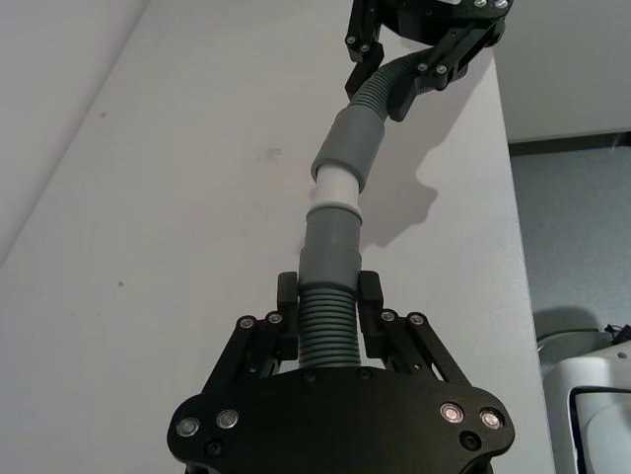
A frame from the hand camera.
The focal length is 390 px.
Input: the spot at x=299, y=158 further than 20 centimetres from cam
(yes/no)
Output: Yes
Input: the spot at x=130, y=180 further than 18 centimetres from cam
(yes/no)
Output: Yes
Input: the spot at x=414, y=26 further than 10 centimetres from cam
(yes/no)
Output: Yes
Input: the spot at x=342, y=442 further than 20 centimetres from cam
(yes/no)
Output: No
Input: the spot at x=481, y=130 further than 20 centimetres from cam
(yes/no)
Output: Yes
